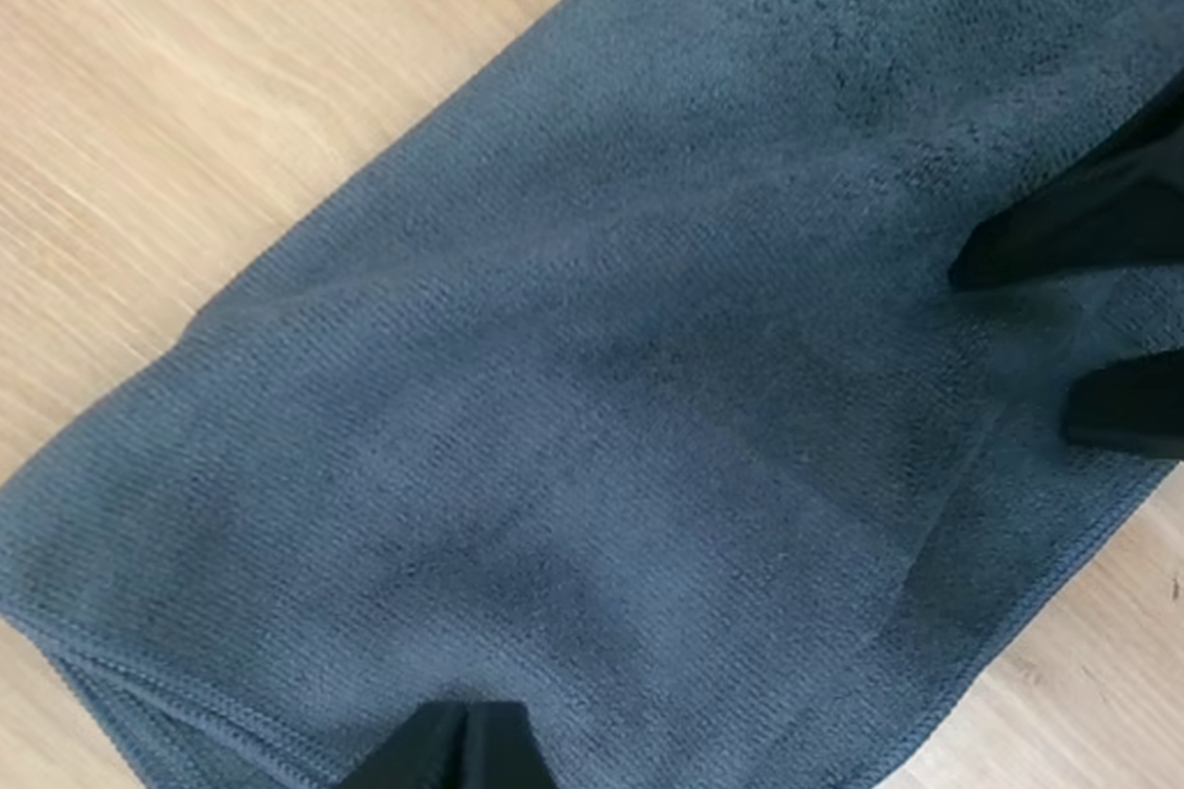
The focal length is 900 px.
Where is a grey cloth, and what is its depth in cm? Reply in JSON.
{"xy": [610, 423], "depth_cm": 22.0}
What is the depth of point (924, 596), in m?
0.228
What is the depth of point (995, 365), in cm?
23.1
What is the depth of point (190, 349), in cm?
20.8
